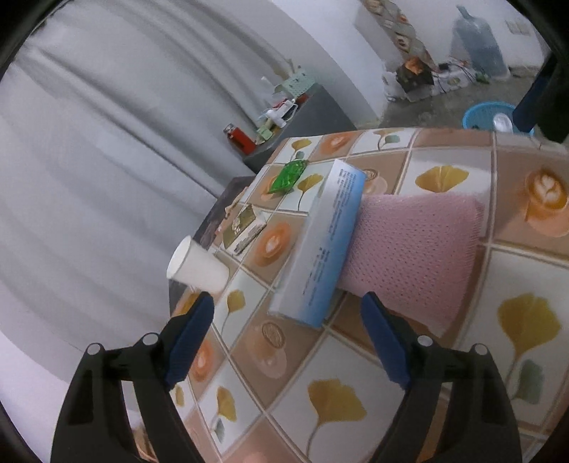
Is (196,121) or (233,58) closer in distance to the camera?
(196,121)

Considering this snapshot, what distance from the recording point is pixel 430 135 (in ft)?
0.558

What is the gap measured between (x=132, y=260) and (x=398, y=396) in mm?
1102

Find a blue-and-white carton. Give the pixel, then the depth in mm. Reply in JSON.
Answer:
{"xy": [324, 246], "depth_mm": 133}

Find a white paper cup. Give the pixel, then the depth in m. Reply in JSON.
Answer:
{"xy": [199, 270], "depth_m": 0.303}

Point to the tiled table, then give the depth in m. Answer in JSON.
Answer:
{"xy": [367, 380], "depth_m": 0.106}

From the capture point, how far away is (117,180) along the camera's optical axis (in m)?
0.766

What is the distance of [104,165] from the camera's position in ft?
2.325

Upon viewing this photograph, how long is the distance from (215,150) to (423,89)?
1231mm

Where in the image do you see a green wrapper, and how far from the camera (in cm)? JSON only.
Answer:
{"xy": [289, 175], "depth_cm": 32.5}

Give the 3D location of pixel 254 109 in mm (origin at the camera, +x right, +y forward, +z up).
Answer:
(-175, 1143, 778)

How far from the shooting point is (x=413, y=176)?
166mm

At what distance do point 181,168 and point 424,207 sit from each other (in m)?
0.967

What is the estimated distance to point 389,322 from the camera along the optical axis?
77mm

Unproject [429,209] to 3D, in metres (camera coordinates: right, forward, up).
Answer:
(0.085, 0.106, 0.017)

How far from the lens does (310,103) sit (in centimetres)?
94.3

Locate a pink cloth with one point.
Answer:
(413, 246)

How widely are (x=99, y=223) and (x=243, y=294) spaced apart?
0.948 meters

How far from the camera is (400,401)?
0.273 ft

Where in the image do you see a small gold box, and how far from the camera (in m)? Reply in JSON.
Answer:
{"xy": [244, 227], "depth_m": 0.323}

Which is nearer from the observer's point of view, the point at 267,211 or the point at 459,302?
the point at 459,302

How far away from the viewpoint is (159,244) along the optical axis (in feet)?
3.029

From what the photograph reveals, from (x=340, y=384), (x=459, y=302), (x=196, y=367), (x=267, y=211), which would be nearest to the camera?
(x=459, y=302)
